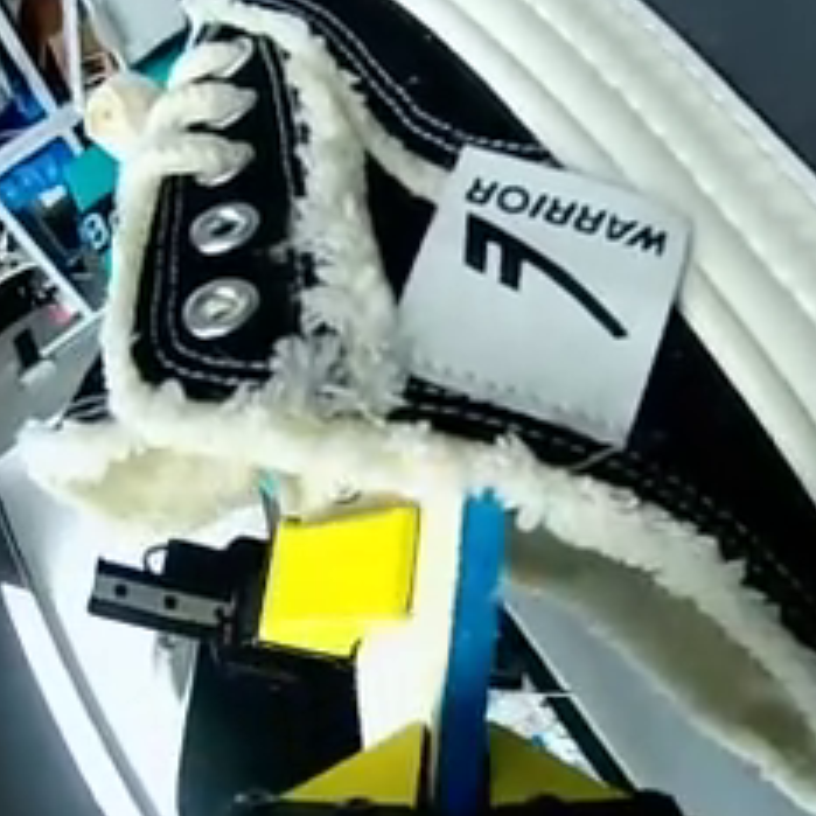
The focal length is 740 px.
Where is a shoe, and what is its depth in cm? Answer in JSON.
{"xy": [807, 530], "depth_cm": 8.9}
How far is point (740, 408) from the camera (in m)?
0.09
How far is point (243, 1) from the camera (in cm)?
13.9
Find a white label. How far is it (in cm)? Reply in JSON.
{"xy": [537, 302], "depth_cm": 9.6}
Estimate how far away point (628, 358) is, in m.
0.09
